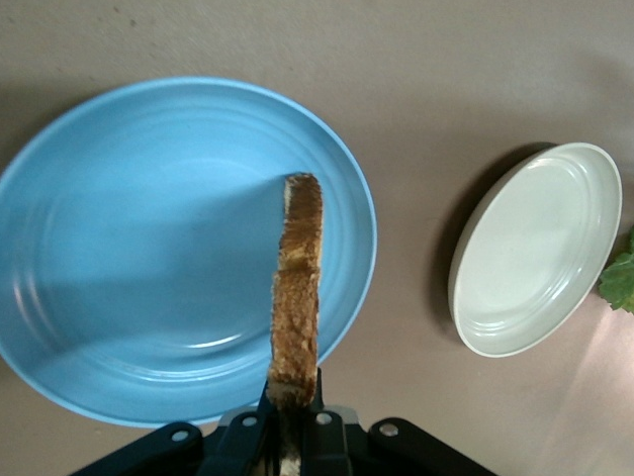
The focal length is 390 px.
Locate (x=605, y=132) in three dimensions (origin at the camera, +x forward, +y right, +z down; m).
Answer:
(0.350, 0.261, -0.095)

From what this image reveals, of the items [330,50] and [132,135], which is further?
[330,50]

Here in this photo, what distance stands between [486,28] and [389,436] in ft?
0.858

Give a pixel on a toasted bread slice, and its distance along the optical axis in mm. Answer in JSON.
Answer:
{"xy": [297, 299], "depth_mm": 129}

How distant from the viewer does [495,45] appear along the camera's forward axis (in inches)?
10.42

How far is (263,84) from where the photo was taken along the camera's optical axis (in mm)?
210

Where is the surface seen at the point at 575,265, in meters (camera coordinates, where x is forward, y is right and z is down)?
(0.381, 0.256, 0.027)

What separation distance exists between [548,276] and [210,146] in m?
0.345

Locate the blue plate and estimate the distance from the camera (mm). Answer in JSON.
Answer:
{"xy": [115, 269], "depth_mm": 202}

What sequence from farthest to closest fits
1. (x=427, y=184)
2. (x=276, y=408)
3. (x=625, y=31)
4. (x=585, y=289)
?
(x=585, y=289) > (x=625, y=31) > (x=427, y=184) > (x=276, y=408)

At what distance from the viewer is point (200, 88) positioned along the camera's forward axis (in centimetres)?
17.9

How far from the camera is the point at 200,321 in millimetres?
235

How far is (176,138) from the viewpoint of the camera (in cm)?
19.4

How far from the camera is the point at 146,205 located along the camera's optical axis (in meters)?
0.199

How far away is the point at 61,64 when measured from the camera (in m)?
0.172

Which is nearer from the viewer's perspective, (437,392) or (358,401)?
(358,401)

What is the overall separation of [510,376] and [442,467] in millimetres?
406

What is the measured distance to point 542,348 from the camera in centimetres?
44.6

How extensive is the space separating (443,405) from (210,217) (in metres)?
0.321
